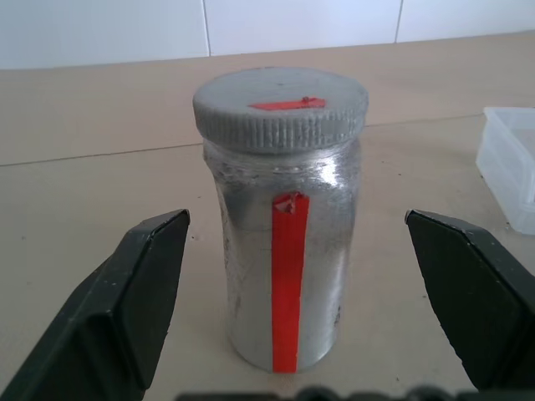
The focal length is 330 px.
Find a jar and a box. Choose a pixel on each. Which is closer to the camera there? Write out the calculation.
Jar: at (282, 242), depth ≈ 9.6 cm
Box: at (509, 166), depth ≈ 20.6 cm
Comparison: 9.6 < 20.6
Closer to the camera: jar
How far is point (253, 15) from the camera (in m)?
0.570
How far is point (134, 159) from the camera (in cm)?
28.8
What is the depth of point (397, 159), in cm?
26.9
